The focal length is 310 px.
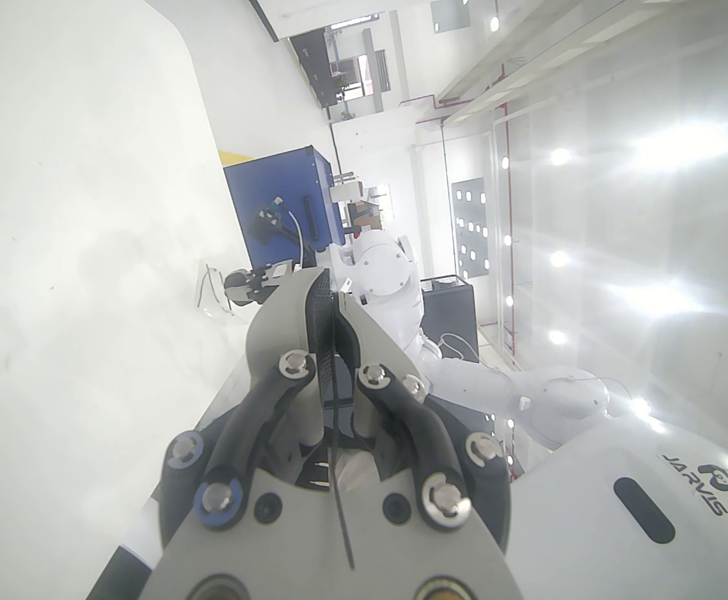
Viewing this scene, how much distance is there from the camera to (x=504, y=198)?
594.8 centimetres

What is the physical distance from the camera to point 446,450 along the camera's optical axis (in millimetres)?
73

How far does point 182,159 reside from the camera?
45.5cm

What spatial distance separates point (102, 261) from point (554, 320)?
19.528ft

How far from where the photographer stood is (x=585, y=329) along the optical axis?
4638 mm

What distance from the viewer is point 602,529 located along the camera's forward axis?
30.2cm

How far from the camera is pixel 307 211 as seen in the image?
3.022 ft

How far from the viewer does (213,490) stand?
0.194 feet

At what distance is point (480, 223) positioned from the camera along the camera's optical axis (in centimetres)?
666.1

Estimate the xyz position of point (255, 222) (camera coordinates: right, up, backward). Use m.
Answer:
(-0.141, 0.102, -0.386)

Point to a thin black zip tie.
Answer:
[343,523]

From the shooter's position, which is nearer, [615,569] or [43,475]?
[43,475]

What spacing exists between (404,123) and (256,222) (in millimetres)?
7084

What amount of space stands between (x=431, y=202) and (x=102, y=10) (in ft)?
22.484

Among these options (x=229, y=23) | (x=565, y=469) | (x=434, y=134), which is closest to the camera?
(x=565, y=469)

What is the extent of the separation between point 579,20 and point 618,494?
580.8cm

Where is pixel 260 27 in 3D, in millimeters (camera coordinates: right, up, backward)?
(-1291, 3425, -3541)

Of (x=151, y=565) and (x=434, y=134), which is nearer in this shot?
(x=151, y=565)
